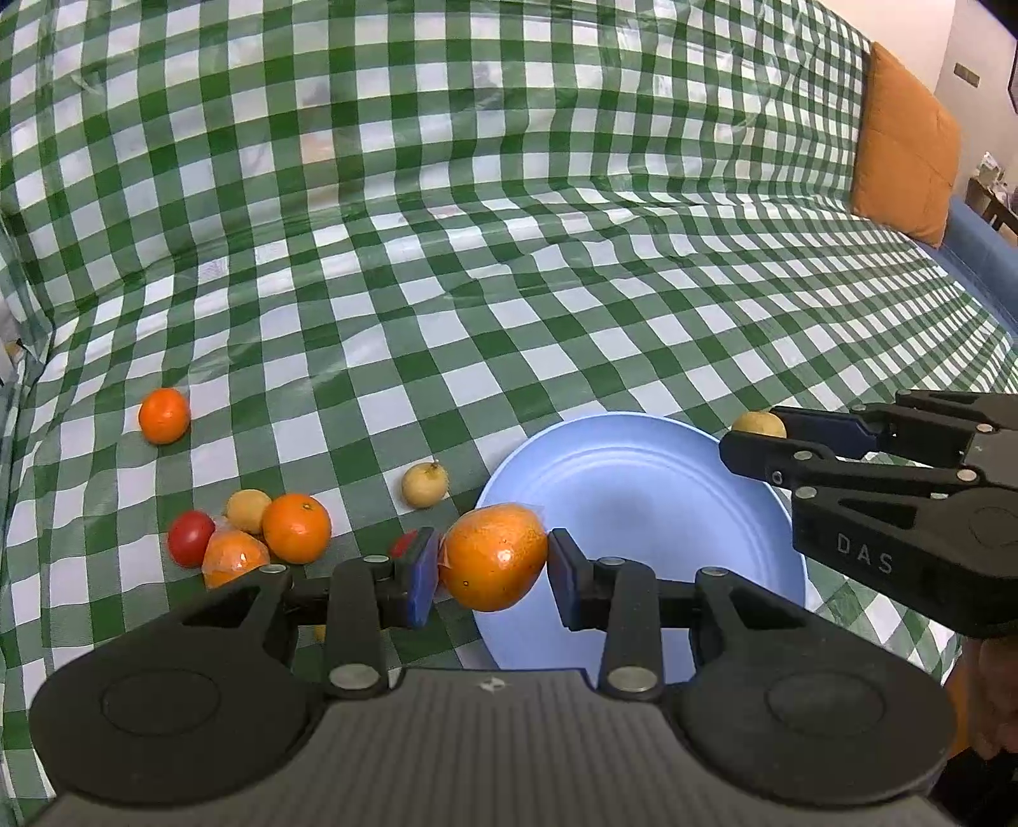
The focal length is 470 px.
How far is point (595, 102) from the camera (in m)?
0.46
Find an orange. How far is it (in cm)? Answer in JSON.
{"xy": [493, 555], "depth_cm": 13.4}
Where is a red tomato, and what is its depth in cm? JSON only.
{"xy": [189, 535], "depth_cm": 21.7}
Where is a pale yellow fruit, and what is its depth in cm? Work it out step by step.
Pixel: (425, 483)
Opposite edges: (401, 485), (448, 485)
Apparent span = 448 - 401 = 47 px
Actual span ~ 2.6 cm
Depth = focal length * actual span / apparent span = 470 * 2.6 / 47 = 26.0 cm
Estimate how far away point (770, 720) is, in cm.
4.5
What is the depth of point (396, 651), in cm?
21.6
